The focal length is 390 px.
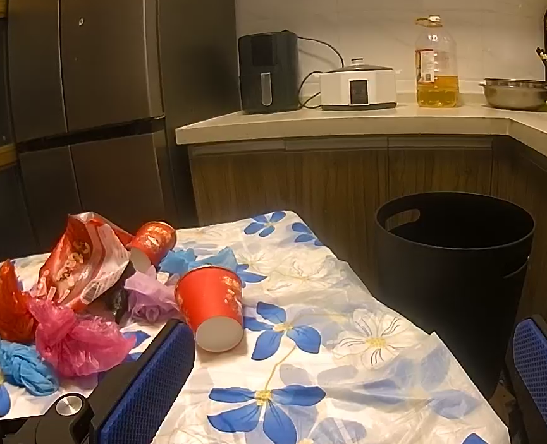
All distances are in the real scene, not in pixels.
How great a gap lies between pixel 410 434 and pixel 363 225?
887mm

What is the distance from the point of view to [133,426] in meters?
0.08

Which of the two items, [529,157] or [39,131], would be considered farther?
[39,131]

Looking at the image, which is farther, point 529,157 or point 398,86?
point 398,86

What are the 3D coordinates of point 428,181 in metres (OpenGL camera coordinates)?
(0.428, 0.114, -1.026)

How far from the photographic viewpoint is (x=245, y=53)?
53.21 inches

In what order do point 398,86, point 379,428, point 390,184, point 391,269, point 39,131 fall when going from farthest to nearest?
point 398,86 > point 39,131 > point 390,184 > point 391,269 > point 379,428

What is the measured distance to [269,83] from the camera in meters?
1.33

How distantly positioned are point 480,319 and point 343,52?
52.00 inches

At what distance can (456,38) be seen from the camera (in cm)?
131.2

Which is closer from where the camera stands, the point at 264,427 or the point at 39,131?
the point at 264,427

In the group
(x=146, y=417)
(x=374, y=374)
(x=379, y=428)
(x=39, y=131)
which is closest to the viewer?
(x=146, y=417)

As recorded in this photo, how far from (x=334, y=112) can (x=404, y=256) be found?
0.86 m

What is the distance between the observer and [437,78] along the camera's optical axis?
120.5cm

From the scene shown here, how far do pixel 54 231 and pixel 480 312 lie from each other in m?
1.44

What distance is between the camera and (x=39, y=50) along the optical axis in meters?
1.09

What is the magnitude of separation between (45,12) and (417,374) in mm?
1451

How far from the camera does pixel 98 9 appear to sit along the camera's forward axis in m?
0.98

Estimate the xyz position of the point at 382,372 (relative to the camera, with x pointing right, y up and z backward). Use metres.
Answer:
(0.096, -0.140, -0.330)

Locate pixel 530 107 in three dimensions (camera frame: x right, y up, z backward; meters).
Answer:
(0.885, 0.410, -1.113)

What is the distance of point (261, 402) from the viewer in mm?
333

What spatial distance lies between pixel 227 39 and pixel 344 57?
0.49 metres

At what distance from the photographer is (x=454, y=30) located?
1.31m
